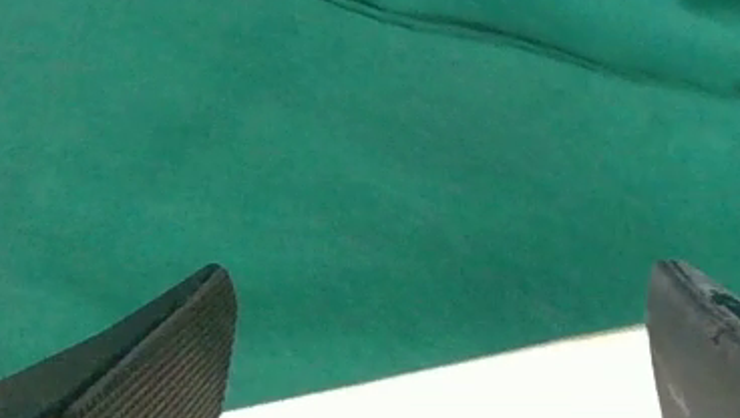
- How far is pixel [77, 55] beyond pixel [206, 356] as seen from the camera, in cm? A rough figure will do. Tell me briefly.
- Around 19 cm, I think.
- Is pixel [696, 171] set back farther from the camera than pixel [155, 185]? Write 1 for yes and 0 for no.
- 0
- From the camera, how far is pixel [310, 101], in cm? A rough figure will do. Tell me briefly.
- Approximately 30 cm.
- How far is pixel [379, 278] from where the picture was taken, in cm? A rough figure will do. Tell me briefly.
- 32 cm.
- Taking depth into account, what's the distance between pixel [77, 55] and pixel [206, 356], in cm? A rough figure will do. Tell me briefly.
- Approximately 22 cm.
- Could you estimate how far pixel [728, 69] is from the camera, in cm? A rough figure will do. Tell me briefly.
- 24 cm or so.
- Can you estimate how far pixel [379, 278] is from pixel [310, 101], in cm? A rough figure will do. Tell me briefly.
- roughly 7 cm
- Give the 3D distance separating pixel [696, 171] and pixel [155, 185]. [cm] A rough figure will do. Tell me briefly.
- Approximately 20 cm.
